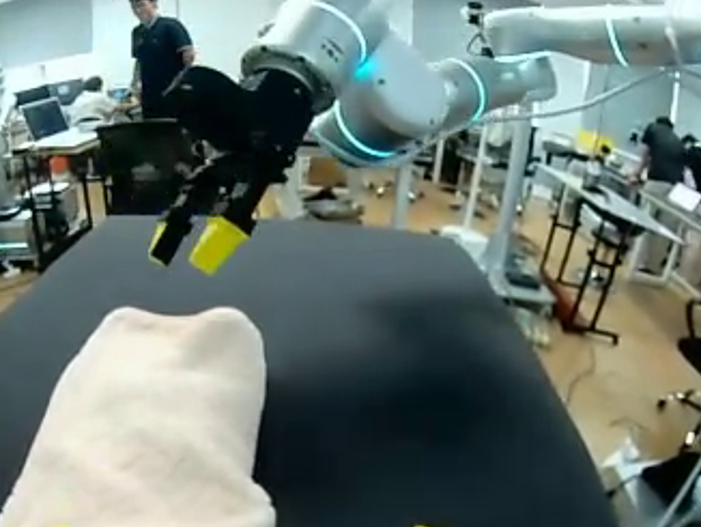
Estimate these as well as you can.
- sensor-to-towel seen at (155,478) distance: 0.24 meters
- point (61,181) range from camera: 2.46 meters
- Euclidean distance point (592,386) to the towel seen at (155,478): 2.04 meters
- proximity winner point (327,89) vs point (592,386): point (327,89)
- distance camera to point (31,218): 1.97 meters
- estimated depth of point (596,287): 2.70 meters
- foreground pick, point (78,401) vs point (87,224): point (78,401)
